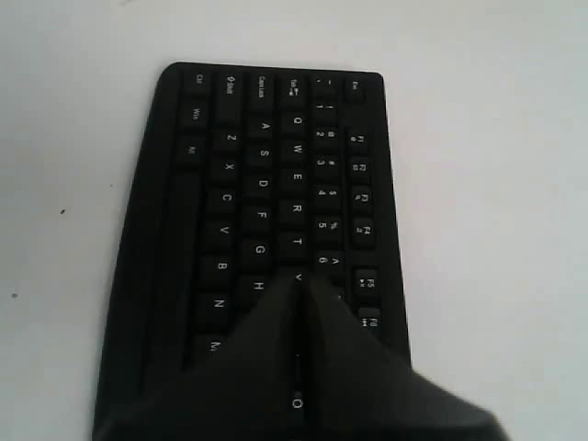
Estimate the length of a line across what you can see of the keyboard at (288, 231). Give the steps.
Actual span ≈ 14.4 cm
Edges: (120, 247), (395, 221)
Apparent span = √((395 − 120)² + (247 − 221)²) = 276 px
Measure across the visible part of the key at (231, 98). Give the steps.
Actual span ≈ 1.5 cm
Edges: (216, 98), (241, 99)
Apparent span = √((241 − 216)² + (99 − 98)²) = 25 px
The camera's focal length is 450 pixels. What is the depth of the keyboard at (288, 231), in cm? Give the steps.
Distance = focal length × actual span ÷ apparent span = 450 × 14.4 ÷ 276 = 23.5 cm
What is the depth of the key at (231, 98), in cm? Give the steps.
Distance = focal length × actual span ÷ apparent span = 450 × 1.5 ÷ 25 = 27.0 cm
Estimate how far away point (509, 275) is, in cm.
25.6
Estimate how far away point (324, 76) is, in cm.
27.8
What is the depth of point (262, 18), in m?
0.32
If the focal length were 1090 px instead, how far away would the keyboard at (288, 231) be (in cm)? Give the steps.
Distance = focal length × actual span ÷ apparent span = 1090 × 14.4 ÷ 276 = 56.9 cm
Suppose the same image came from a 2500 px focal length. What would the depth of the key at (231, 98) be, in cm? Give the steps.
Distance = focal length × actual span ÷ apparent span = 2500 × 1.5 ÷ 25 = 150.0 cm
